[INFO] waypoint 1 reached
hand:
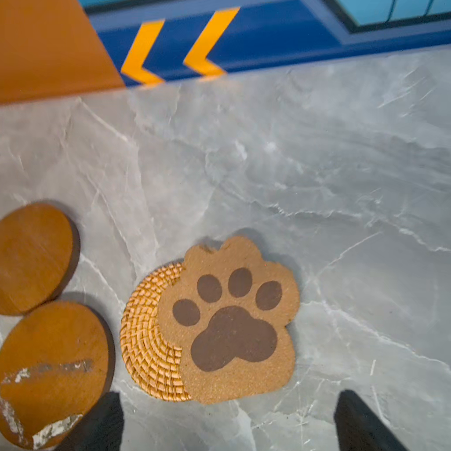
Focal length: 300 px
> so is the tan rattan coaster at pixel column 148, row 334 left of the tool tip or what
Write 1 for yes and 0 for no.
1
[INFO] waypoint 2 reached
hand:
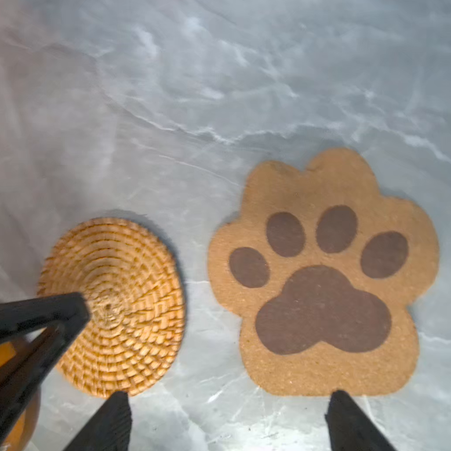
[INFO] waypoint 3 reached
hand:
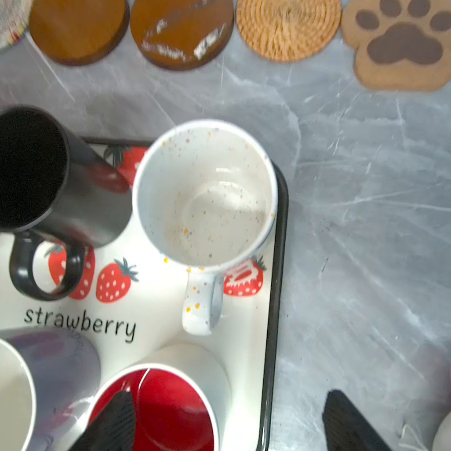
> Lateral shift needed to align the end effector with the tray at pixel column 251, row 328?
Best guess: 1.8 centimeters right.
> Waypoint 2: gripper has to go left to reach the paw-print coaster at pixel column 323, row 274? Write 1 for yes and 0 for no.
0
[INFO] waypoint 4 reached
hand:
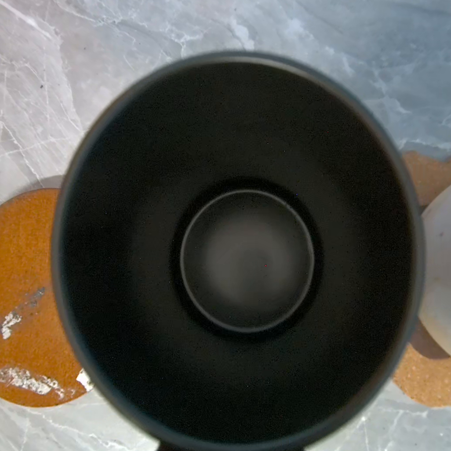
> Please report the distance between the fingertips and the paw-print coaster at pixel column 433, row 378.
The fingertips are 11.3 centimeters from the paw-print coaster at pixel column 433, row 378.
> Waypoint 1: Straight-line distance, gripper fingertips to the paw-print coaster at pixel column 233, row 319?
I'd put it at 14.8 centimeters.
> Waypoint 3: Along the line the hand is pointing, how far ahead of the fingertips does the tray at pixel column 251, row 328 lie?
I'd say 13.3 centimeters.
